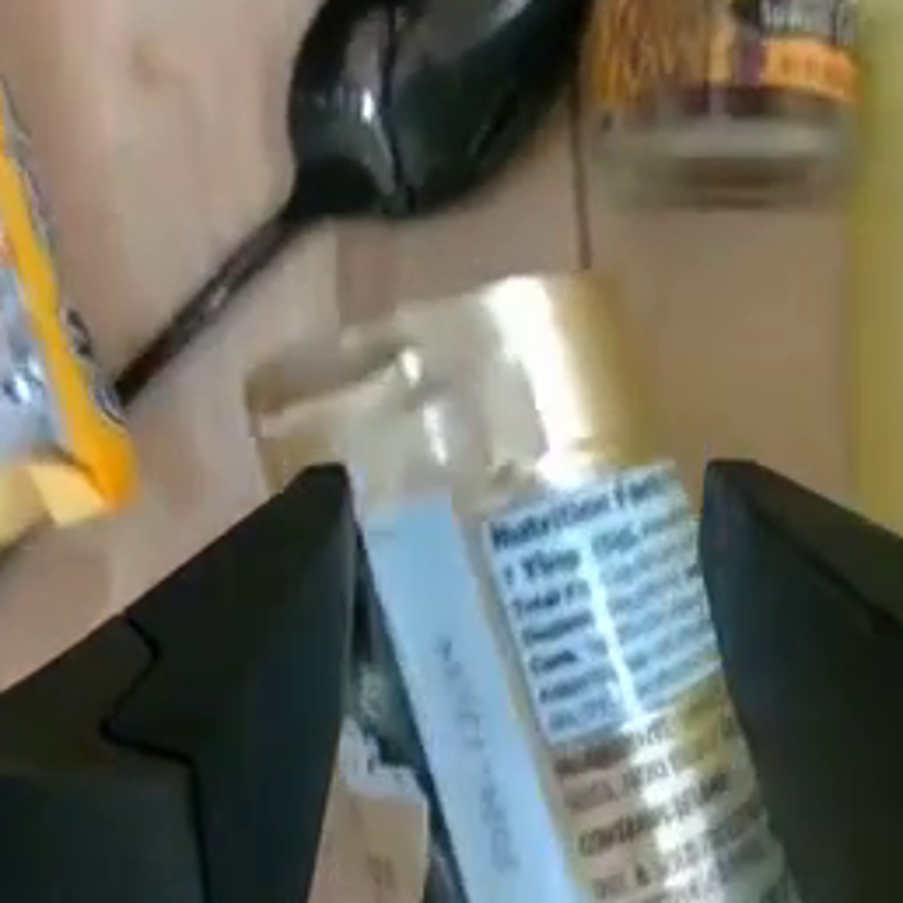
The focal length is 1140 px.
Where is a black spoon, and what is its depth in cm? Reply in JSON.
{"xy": [439, 47], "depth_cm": 18.8}
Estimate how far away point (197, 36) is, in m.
0.214
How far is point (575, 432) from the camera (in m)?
0.145
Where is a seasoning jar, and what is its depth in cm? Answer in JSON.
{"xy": [719, 64], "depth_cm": 16.5}
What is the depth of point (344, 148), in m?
0.198
